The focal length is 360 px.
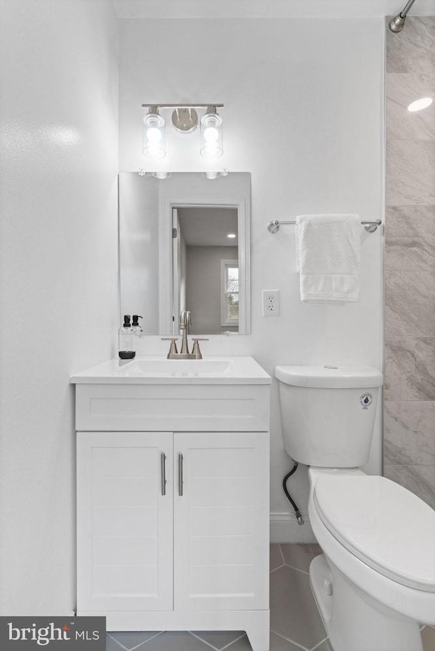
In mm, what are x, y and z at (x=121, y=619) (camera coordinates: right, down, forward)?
(-292, 893, 1088)

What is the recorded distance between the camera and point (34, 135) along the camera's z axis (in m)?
0.89

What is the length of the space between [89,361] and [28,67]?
86 centimetres

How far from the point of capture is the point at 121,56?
1.64 meters

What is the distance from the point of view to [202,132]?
162cm

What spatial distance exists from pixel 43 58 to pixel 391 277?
150 centimetres

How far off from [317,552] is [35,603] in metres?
1.15

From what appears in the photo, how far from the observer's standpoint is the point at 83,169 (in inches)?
48.7

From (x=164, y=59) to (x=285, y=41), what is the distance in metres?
0.56

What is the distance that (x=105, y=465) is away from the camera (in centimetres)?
110

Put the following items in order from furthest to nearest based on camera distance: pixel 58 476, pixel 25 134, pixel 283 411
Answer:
1. pixel 283 411
2. pixel 58 476
3. pixel 25 134

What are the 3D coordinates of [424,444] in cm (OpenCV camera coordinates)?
(93, 54, 162)

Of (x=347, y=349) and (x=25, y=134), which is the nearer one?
(x=25, y=134)

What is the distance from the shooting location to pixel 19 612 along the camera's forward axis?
835mm

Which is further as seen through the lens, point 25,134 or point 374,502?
point 374,502

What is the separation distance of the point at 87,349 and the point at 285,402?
0.82 metres

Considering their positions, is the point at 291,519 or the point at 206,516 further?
the point at 291,519

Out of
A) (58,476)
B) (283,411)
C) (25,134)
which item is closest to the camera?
(25,134)

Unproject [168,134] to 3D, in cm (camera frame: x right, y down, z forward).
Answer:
(-23, -89, 167)

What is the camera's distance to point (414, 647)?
96cm

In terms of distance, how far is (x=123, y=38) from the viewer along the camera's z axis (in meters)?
1.64

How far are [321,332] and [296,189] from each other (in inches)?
26.3

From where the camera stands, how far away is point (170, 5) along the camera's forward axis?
158cm
